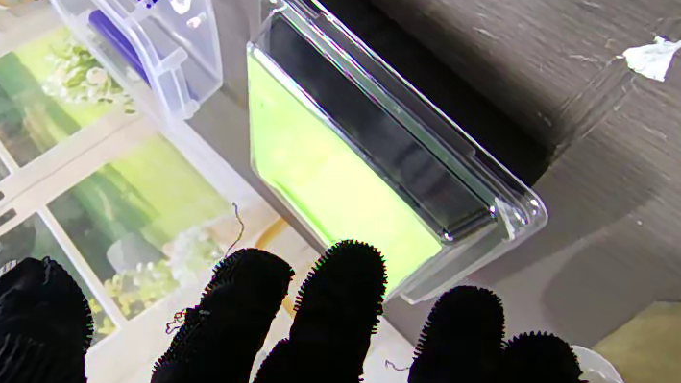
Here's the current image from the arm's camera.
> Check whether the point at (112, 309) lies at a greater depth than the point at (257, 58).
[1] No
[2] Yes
[2] Yes
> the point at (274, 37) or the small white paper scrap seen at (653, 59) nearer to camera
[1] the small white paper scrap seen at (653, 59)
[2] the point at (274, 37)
[1] the small white paper scrap seen at (653, 59)
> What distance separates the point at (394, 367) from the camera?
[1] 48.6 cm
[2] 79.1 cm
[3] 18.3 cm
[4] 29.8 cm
[1] 48.6 cm
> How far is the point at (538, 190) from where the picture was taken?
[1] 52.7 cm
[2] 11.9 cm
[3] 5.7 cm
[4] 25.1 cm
[4] 25.1 cm
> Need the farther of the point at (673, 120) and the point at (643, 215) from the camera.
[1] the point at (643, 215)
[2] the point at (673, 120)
[1] the point at (643, 215)
